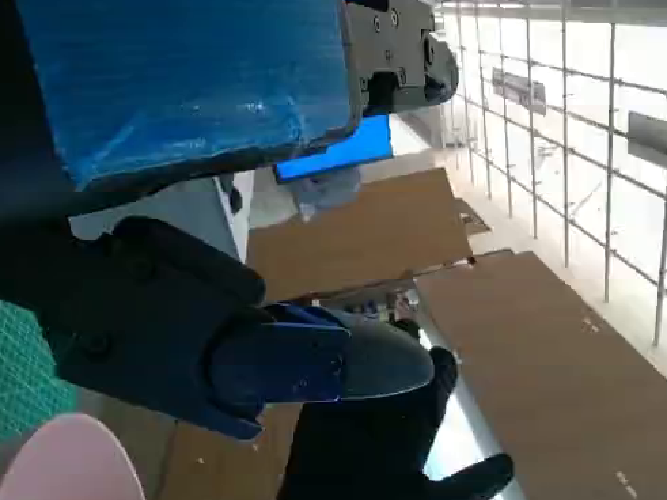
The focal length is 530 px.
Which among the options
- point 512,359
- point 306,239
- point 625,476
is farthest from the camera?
point 306,239

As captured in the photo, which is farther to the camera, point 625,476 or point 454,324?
point 454,324

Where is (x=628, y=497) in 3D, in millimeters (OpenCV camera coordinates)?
(1152, 969, 2023)

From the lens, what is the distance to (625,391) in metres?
2.476

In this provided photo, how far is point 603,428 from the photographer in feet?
7.628

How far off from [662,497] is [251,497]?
1.666 meters

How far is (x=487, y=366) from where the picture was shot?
2.824 meters

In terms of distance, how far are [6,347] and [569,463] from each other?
2.329 m

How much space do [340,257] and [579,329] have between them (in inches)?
62.57

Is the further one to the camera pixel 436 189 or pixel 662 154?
pixel 436 189

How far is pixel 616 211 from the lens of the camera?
3.539 metres

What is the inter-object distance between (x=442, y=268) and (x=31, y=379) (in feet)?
11.222

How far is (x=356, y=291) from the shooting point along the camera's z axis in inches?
141.20

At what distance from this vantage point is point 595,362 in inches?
105.55

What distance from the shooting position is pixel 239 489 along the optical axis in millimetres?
2394

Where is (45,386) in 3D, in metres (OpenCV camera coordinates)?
(-0.247, 0.117, 0.472)

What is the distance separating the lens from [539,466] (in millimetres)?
2228

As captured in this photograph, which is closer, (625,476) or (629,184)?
(625,476)

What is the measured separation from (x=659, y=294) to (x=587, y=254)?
663mm

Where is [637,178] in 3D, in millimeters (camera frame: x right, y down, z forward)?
(1926, -451, 3244)

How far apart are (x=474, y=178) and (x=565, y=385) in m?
2.906

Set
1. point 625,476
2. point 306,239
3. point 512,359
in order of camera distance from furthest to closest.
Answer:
point 306,239
point 512,359
point 625,476

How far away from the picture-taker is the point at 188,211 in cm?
106.0
